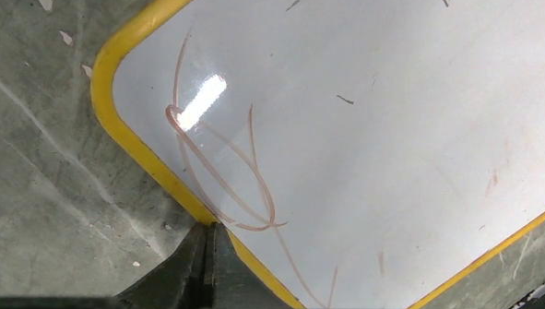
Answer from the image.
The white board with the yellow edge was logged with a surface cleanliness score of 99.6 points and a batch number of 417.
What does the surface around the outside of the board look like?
It is a grey-green surface with pale streaks and a few light chips or specks.
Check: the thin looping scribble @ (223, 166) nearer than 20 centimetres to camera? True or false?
true
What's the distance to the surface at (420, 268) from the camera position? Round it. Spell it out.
twenty-one centimetres
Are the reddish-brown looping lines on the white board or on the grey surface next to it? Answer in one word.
Board
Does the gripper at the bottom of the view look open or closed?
It looks closed, with its dark fingers close together.
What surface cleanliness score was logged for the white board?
99.6 points
